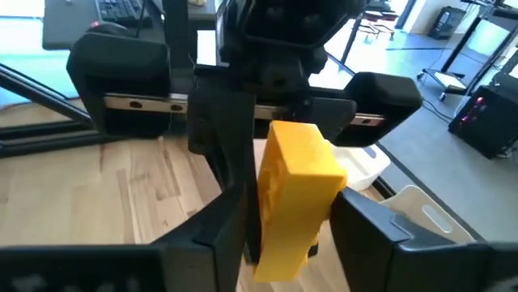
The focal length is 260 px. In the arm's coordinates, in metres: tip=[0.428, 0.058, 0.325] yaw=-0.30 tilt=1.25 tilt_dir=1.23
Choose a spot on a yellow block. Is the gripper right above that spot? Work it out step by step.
Yellow block: at (301, 181)
Spot straight below the gripper: (288, 191)
Gap right in the image: about 0.000 m
Gap up in the image: about -0.010 m, ignoring height (the point only appears above the landing spot because of the viewpoint)
Image right, in the arm's axes = (cos(yaw), sin(yaw)) = (cos(-0.30), sin(-0.30)) = (0.955, -0.296)
Image up, in the arm's axes = (-sin(yaw), cos(yaw)) = (0.296, 0.955)
Move = gap right * image right + gap up * image up = 0.000 * (0.955, -0.296) + (-0.010) * (0.296, 0.955) = (-0.003, -0.010) m
Target = tip + move = (0.428, 0.058) + (-0.003, -0.010) = (0.425, 0.048) m
Length of the move = sqrt((-0.003)^2 + (-0.010)^2) = 0.010 m
Lined up (within 0.02 m)? 0.010 < 0.02, so yes
